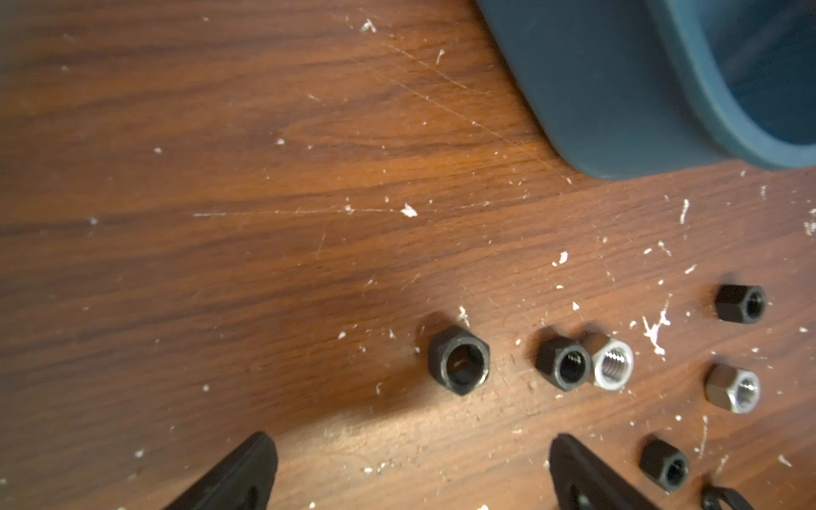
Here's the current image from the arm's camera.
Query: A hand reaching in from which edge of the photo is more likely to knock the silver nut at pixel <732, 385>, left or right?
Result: right
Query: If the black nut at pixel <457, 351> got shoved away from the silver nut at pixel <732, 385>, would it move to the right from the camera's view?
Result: no
